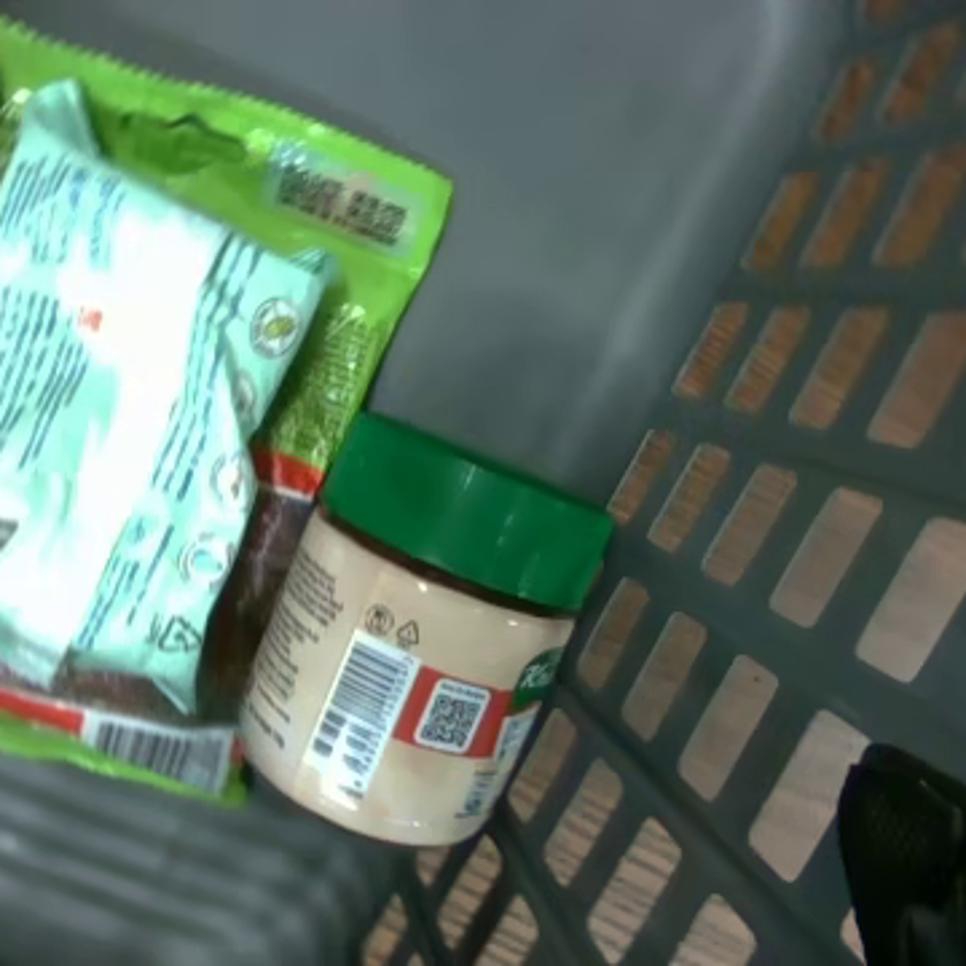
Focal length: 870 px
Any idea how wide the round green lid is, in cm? 2.4
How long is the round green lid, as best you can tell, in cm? 6.1
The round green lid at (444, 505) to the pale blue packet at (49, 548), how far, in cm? 8.4
